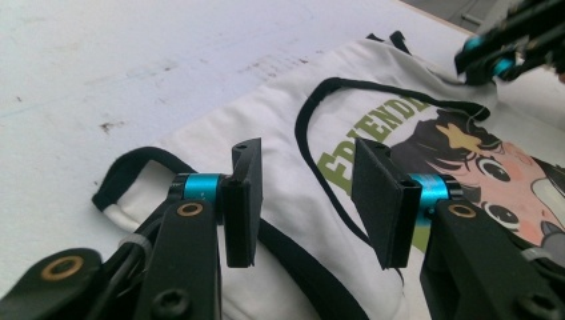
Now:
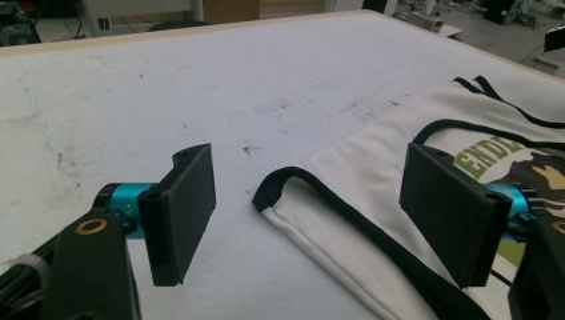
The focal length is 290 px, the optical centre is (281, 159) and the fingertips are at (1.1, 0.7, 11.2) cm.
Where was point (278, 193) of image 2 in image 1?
[127, 184]
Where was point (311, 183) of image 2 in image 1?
[168, 166]
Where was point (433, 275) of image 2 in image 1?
[312, 260]
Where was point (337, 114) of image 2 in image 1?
[235, 75]
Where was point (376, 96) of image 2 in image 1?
[284, 54]
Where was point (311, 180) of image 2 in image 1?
[169, 162]
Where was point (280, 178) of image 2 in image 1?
[131, 162]
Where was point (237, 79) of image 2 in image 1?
[112, 36]
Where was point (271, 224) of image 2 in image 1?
[115, 226]
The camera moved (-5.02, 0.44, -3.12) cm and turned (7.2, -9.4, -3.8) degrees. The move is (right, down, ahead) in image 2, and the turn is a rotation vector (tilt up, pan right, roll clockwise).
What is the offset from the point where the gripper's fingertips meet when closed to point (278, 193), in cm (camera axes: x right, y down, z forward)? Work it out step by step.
Match in image 1: (127, 184)
Lens distortion: small
Without the rotation = (127, 184) rotated by (-7.2, 9.4, 3.8) degrees = (179, 210)
Disparity in x = 179 - 278 = -99 px
Pixels from centre = 179 - 281 = -102 px
Depth = (focal length × move right - pixels from centre × move ahead) / disparity = (290 × (-5.02) - (-102) × (-3.12)) / (-99) = (-1455.8 - 318.24) / (-99) = -1774.04 / (-99) = 17.9 cm
Right of the camera = (x - centre x) × depth / focal length = (278 - 281) × 17.9 / 290 = -0.2 cm
Down from the camera = (y - centre y) × depth / focal length = (193 - 159) × 17.9 / 290 = 2.1 cm
Offset = (right, down, depth) - fingertips = (-0.2, 2.1, 17.9) - (1.1, 0.7, 11.2) = (-1.3, 1.4, 6.7) cm
Between the fingers? no
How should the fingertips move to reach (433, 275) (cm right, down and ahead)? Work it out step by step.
Match in image 1: (312, 260)
Lens distortion: small
Without the rotation = (312, 260) rotated by (-7.2, 9.4, 3.8) degrees = (356, 311)
Disparity in x = 356 - 433 = -77 px
Pixels from centre = 356 - 281 = 75 px
Depth = (focal length × move right - pixels from centre × move ahead) / disparity = (290 × (-5.02) - 75 × (-3.12)) / (-77) = (-1455.8 - (-234)) / (-77) = -1221.8 / (-77) = 15.9 cm
Right of the camera ≈ 8.4 cm
Down from the camera ≈ 6.5 cm
Offset = (right, down, depth) - fingertips = (8.4, 6.5, 15.9) - (1.1, 0.7, 11.2) = (7.3, 5.8, 4.7) cm
Between the fingers? no
